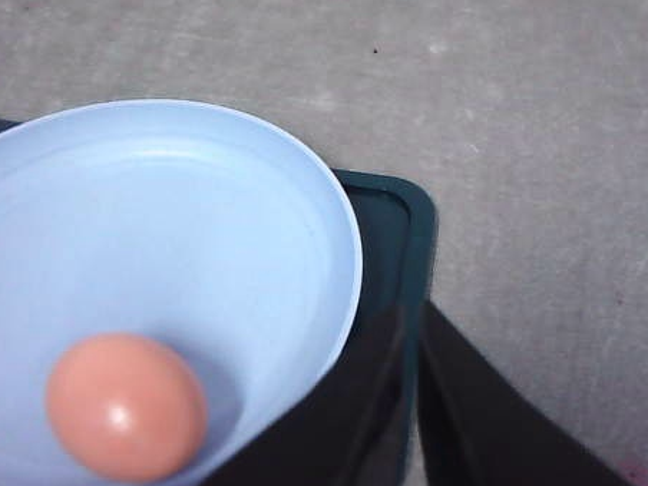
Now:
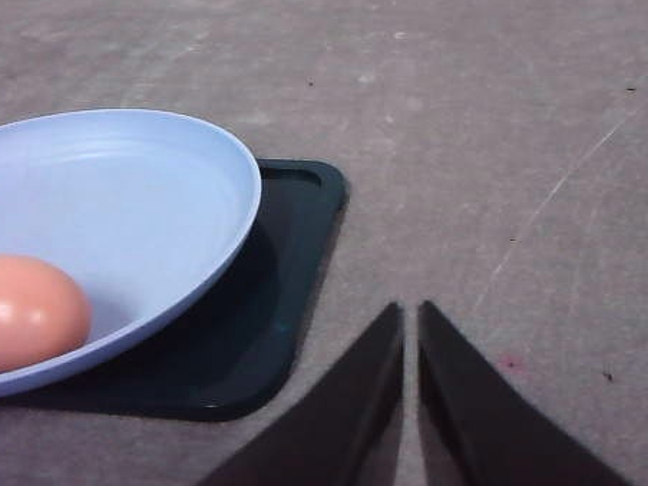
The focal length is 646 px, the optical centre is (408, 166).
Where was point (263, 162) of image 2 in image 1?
[341, 177]
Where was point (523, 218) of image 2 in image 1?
[629, 272]
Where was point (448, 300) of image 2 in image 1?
[559, 382]
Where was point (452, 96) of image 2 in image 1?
[536, 85]
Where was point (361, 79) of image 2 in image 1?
[432, 49]
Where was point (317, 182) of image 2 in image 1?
[405, 210]
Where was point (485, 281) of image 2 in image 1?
[596, 359]
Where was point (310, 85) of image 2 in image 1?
[375, 53]
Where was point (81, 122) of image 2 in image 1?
[135, 114]
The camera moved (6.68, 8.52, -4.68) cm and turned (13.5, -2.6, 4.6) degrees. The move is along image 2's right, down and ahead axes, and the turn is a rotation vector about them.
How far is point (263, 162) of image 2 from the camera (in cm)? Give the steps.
Match in image 1: (341, 177)
Lens distortion: small
Corrected for the turn = (341, 177) rotated by (-13.5, 2.6, -4.6) degrees = (376, 337)
Disparity in y = 337 − 162 = 175 px
Pixels from centre = 337 − 166 = 171 px
Depth = (focal length × move down − pixels from centre × move ahead) ÷ disparity = (646 × 8.52 − 171 × (-4.68)) ÷ 175 = (5503.92 − (-800.28)) ÷ 175 = 6304.2 ÷ 175 = 36.0 cm
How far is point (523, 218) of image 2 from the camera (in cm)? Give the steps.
Match in image 1: (629, 272)
Lens distortion: small
Corrected for the turn = (629, 272) rotated by (-13.5, 2.6, -4.6) degrees = (694, 420)
Disparity in y = 420 − 218 = 202 px
Pixels from centre = 420 − 166 = 254 px
Depth = (focal length × move down − pixels from centre × move ahead) ÷ disparity = (646 × 8.52 − 254 × (-4.68)) ÷ 202 = (5503.92 − (-1188.72)) ÷ 202 = 6692.64 ÷ 202 = 33.1 cm
